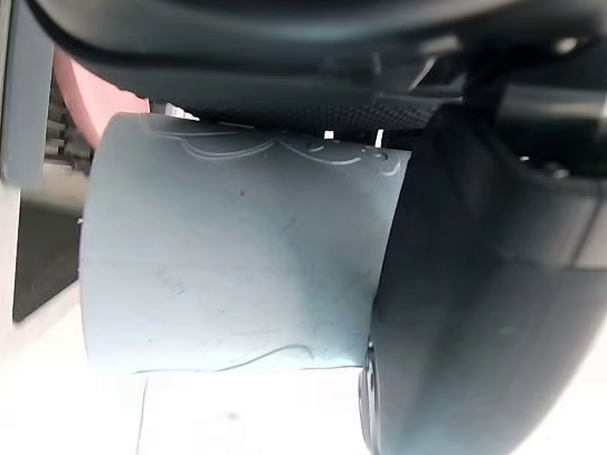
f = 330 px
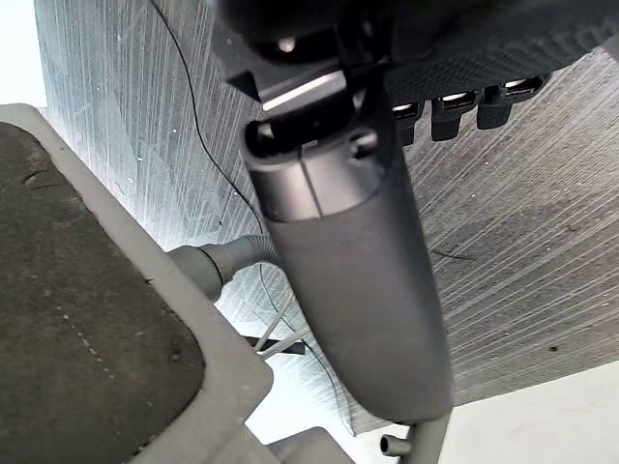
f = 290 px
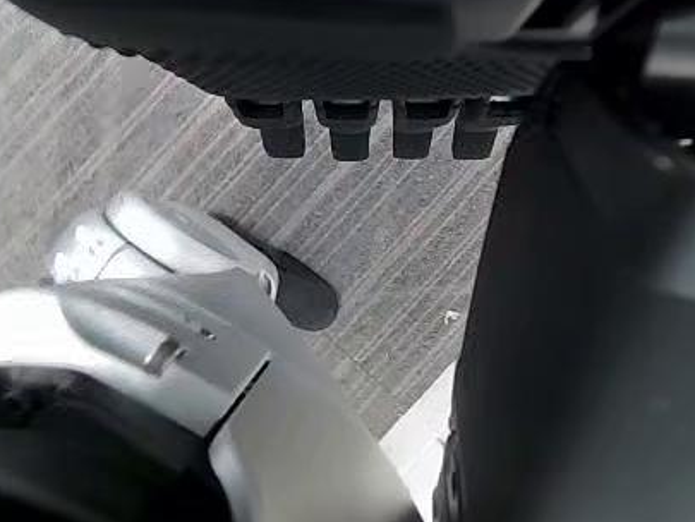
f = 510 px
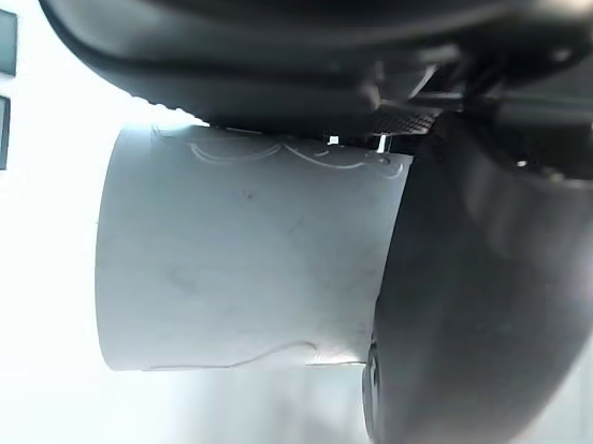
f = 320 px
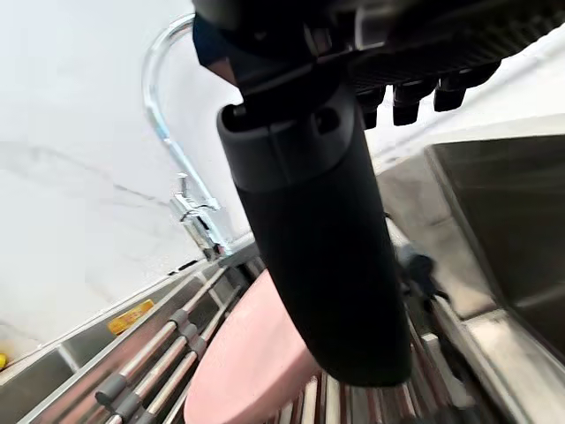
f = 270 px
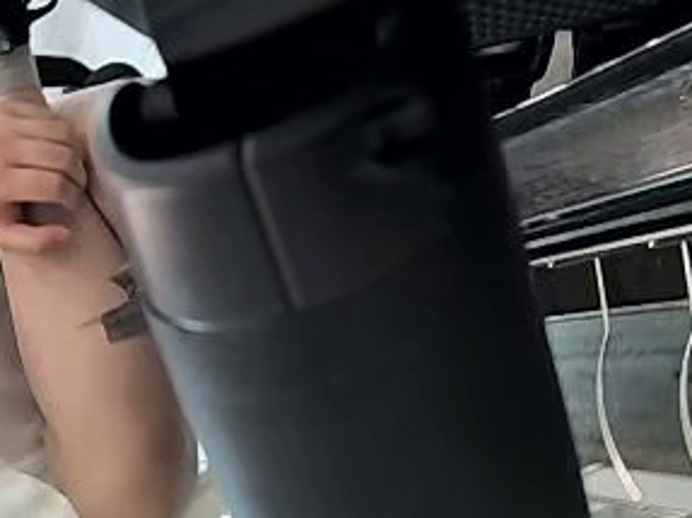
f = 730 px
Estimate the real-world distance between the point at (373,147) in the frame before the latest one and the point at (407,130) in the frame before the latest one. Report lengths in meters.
0.064
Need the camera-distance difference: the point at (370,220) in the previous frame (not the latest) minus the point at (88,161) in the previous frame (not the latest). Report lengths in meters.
-0.374
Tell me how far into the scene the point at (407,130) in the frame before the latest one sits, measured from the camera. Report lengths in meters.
0.463
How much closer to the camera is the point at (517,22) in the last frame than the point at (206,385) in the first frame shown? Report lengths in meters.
0.619
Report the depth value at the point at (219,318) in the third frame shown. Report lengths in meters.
0.097
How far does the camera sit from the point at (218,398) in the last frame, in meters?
0.055
